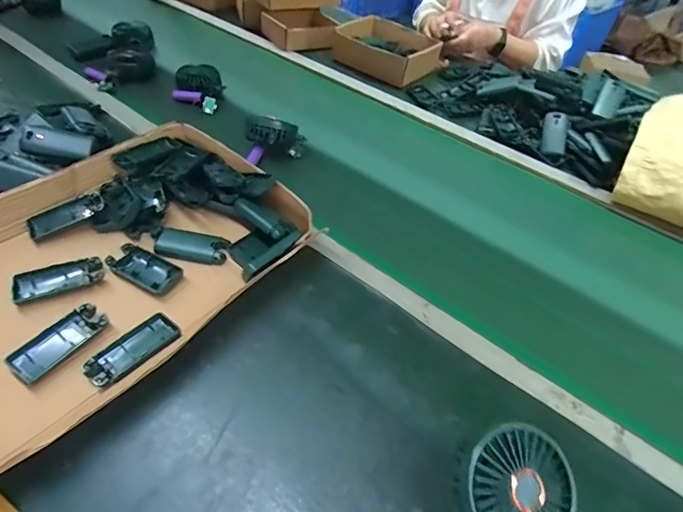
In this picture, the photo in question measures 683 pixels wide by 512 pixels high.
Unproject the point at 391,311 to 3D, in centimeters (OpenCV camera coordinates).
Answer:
(6.0, 6.6, 52.2)

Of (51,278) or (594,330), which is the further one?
(594,330)

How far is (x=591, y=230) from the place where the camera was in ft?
2.729

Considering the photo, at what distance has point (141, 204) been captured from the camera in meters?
0.577

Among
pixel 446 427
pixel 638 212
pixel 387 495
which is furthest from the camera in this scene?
pixel 638 212

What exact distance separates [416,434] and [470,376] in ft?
0.295

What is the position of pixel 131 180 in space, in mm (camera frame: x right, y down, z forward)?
(-293, -105, 608)

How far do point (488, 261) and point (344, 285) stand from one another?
0.465 metres

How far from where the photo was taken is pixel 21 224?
22.46 inches

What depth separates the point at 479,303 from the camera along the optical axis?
91.6cm

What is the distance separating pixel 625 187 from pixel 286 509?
0.697 meters

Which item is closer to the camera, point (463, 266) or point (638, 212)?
point (638, 212)

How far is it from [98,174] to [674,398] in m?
0.998

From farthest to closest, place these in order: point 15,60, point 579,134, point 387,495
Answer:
1. point 15,60
2. point 579,134
3. point 387,495

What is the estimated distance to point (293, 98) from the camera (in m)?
1.059

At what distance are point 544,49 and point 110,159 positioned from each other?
3.597ft

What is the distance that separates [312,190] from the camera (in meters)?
0.800

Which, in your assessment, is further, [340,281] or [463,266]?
[463,266]

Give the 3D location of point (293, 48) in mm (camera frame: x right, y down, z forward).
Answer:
(-115, -498, 1046)

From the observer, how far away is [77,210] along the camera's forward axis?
593mm

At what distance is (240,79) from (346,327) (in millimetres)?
815

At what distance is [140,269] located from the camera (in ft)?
1.789

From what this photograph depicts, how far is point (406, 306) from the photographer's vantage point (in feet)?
1.781
